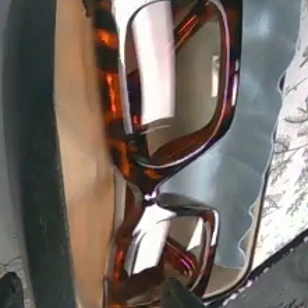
Now find how far the sunglasses seen at column 170, row 138 is from pixel column 64, row 74.

Approximately 5.3 cm

How far is the blue cloth seen at column 261, row 118 away from pixel column 273, row 127?

Approximately 0.8 cm

The sunglasses seen at column 170, row 138 is it farther from camera than pixel column 303, row 128?

No

Pixel column 303, row 128 is how far from pixel column 176, row 35?

Approximately 17.5 cm

what is distance of pixel column 176, row 35 to the camera

Approximately 16.5 cm

Between pixel column 176, row 161 and pixel column 266, row 297, which is at greater depth?

Pixel column 266, row 297

What's the difference between how far the blue cloth seen at column 261, row 118 is and how far pixel column 64, row 74 is from the camera?

Approximately 6.1 cm

What depth does the camera see pixel column 233, row 175 at?

Approximately 20.4 cm

